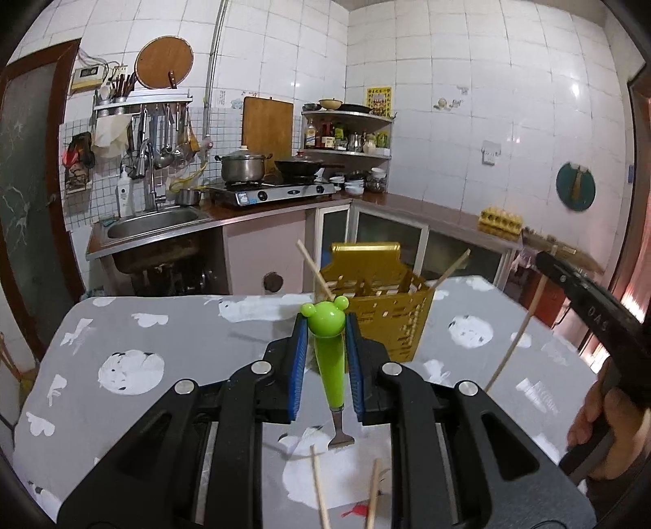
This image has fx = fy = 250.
The image puts the point at 389,176 at a depth of 2.00 m.
Between the point at 509,216 and the point at 464,213, the more distant from the lens is the point at 464,213.
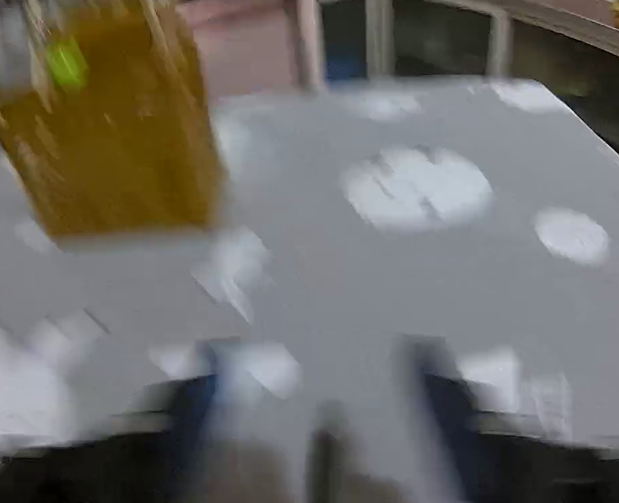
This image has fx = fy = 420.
The image puts the point at 229,54 at a depth of 1.19 m.
Between the point at 518,25 and the point at 374,48, the more distant from the lens is the point at 374,48.
